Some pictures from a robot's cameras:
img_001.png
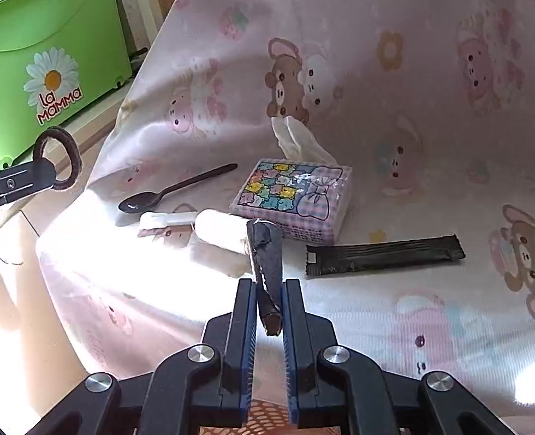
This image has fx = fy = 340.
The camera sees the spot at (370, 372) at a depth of 7.0 cm.
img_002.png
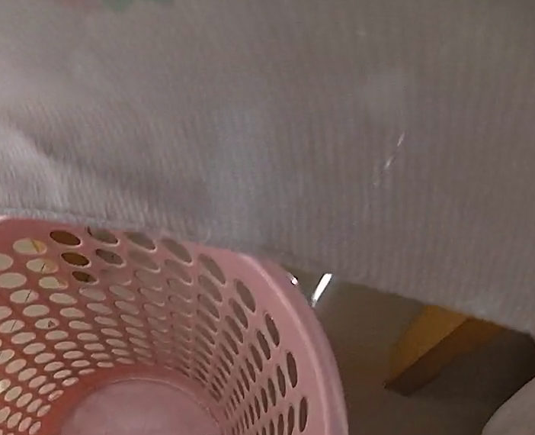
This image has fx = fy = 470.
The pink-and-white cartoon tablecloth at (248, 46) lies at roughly 5.3 cm from the camera.
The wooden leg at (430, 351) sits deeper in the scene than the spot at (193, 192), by 24.0 cm.
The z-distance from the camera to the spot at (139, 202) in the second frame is 8.6 cm.
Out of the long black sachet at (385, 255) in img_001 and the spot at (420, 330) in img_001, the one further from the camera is the long black sachet at (385, 255) in img_001.
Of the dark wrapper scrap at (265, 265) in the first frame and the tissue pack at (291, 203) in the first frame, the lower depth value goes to the dark wrapper scrap.
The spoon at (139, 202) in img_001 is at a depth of 29.1 cm.
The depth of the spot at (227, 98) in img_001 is 27.7 cm.
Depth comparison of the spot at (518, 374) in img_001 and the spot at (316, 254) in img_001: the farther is the spot at (316, 254) in img_001.
